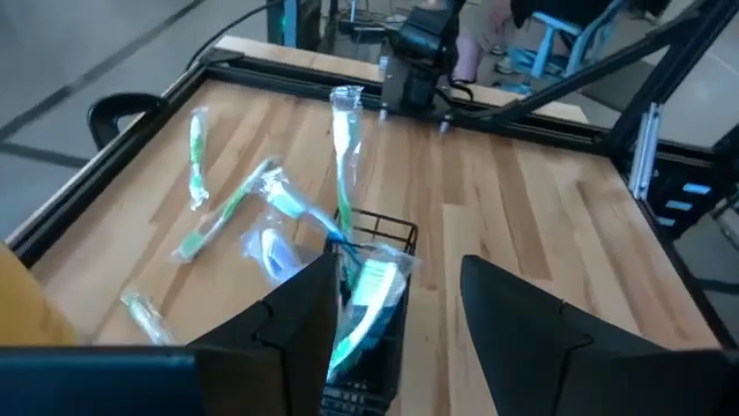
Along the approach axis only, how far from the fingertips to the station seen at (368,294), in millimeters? approximately 64 millimeters
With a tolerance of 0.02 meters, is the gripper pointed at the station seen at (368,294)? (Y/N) N
